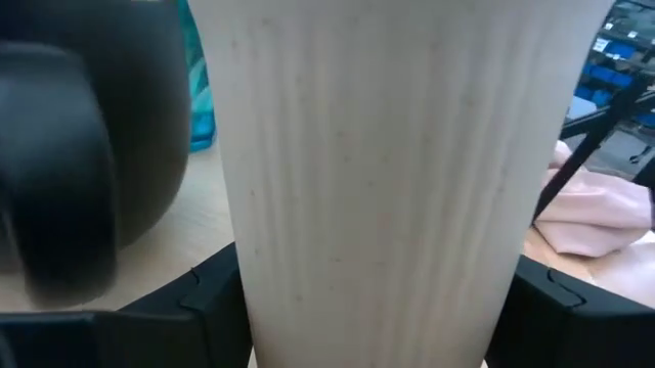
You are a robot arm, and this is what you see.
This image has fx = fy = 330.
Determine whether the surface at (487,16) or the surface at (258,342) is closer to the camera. the surface at (487,16)
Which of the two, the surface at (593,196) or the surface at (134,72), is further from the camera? the surface at (593,196)
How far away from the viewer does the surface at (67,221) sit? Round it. 3 in
